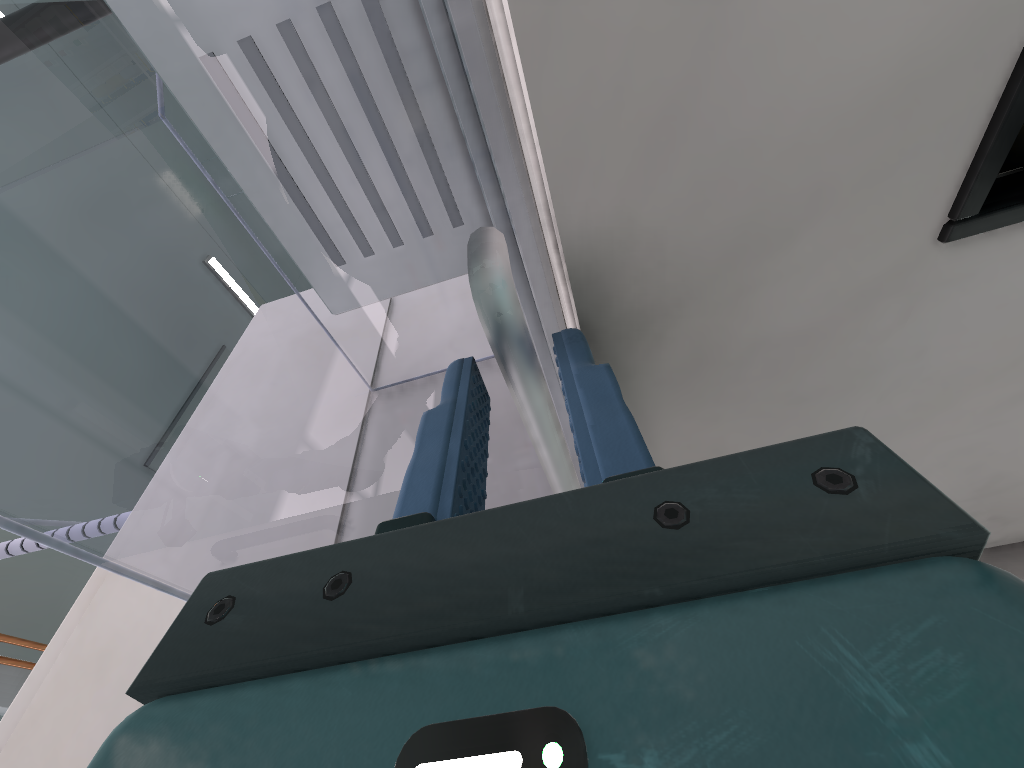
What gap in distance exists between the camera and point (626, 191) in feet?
0.391

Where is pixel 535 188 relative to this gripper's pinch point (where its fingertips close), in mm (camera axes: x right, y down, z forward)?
(6, -68, 7)

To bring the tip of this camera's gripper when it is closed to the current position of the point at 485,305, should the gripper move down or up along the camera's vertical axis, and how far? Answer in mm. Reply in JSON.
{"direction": "up", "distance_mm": 18}

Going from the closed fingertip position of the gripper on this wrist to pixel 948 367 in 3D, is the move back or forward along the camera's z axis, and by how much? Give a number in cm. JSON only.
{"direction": "forward", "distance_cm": 3.1}

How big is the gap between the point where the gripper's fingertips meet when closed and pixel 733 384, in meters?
0.096

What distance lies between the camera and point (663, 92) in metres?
0.103

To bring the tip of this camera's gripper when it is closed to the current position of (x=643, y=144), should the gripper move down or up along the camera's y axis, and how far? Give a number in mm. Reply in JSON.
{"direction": "up", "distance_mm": 58}

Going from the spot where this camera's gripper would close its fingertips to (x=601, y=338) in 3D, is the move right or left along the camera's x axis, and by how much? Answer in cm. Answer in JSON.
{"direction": "right", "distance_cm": 3.1}

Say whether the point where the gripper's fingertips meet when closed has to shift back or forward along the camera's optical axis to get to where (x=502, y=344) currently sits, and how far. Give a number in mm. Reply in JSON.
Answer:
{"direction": "back", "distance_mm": 20}

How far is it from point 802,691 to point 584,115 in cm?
11.7

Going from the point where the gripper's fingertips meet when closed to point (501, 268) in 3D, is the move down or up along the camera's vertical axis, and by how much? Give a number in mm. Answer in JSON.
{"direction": "up", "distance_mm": 29}

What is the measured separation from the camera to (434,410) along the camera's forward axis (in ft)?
0.406

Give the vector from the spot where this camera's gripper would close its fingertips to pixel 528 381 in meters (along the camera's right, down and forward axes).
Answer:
(0.003, 0.005, -0.008)

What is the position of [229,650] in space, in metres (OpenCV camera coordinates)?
(-0.040, 0.038, 0.060)

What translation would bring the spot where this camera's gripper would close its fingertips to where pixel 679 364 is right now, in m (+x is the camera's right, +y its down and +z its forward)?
(0.065, -0.002, 0.016)

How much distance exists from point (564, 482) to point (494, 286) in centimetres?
10.3

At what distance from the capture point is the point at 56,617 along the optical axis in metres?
1.795

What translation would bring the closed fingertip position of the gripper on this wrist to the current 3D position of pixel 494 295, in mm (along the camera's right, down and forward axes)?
(-8, -20, -28)

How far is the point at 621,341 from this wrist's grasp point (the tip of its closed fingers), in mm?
40
